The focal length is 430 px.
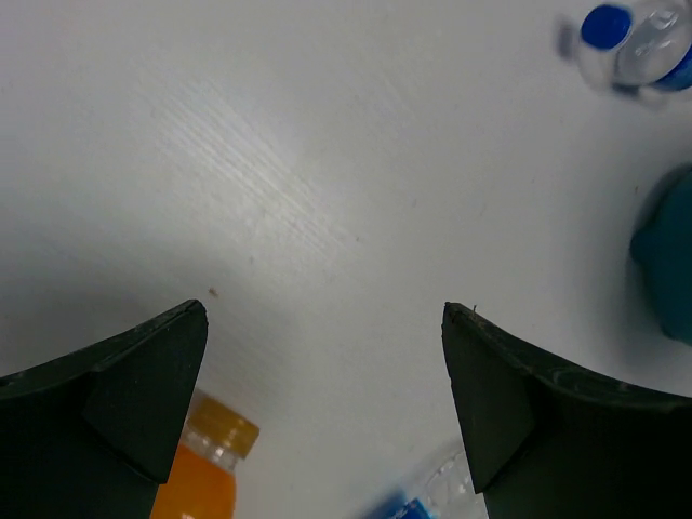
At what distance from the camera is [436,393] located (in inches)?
13.26

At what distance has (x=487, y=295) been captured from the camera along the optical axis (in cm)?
34.7

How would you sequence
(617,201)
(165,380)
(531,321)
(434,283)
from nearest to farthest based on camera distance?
(165,380), (434,283), (531,321), (617,201)

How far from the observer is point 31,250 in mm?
217

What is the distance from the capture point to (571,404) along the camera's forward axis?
66mm

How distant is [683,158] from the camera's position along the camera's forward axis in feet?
1.430

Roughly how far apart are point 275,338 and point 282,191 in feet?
0.311

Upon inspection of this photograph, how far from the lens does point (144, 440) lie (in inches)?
4.06

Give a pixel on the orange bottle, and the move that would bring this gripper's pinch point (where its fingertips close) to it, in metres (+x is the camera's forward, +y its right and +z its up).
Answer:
(207, 476), offset (0.090, -0.069, -0.104)

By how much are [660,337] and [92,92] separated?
1.845 ft

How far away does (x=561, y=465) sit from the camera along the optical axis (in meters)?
0.069

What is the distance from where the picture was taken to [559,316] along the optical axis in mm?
386

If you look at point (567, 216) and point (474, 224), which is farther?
point (567, 216)

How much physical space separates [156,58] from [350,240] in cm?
15.7

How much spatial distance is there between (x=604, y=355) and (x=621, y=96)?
0.248 metres

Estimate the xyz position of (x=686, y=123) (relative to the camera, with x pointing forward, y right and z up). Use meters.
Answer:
(0.431, 0.357, 0.143)

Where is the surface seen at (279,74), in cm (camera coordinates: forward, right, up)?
(25.8, -3.6, 11.6)

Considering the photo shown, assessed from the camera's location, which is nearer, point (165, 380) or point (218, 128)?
point (165, 380)
